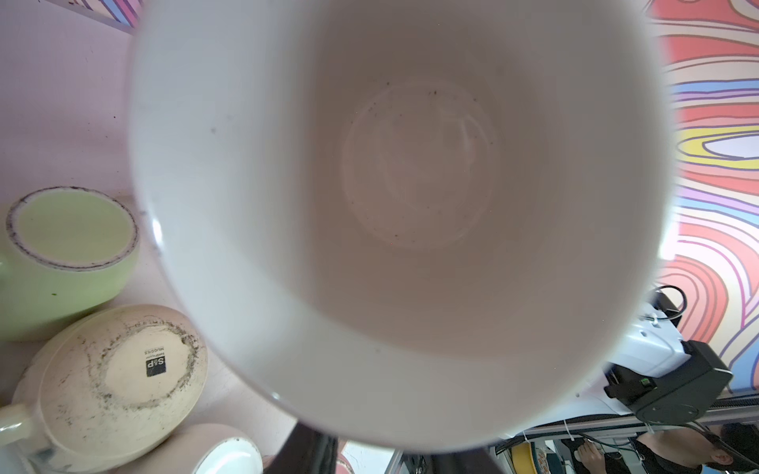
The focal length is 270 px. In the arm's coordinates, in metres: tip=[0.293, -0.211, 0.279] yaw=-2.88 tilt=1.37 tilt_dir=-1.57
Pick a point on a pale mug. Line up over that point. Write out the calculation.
Pale mug: at (69, 237)
Going straight down, the gripper lands at: (153, 450)
Error right in the image ≈ -0.107 m
Error up in the image ≈ 0.086 m
Image right, in the arm's axes = (cos(yaw), sin(yaw)) = (cos(-2.88), sin(-2.88)) = (-0.966, -0.259)
Image up, in the arm's axes = (-sin(yaw), cos(yaw)) = (0.259, -0.966)
Move = error right × image right + error up × image up = -0.107 × (-0.966, -0.259) + 0.086 × (0.259, -0.966) = (0.126, -0.055) m
Target = tip + move = (0.293, -0.211) + (0.126, -0.055) = (0.419, -0.266) m
Length of the move = √(0.126² + (-0.055)²) = 0.137 m
Lined up before the move (within 0.02 m)? 0.137 ≥ 0.02, so no
